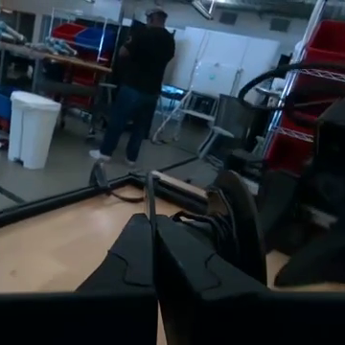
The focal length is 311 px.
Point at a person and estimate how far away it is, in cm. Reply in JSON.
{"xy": [140, 86], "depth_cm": 325.8}
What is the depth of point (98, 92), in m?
3.78
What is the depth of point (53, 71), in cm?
370.7
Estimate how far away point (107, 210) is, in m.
0.59
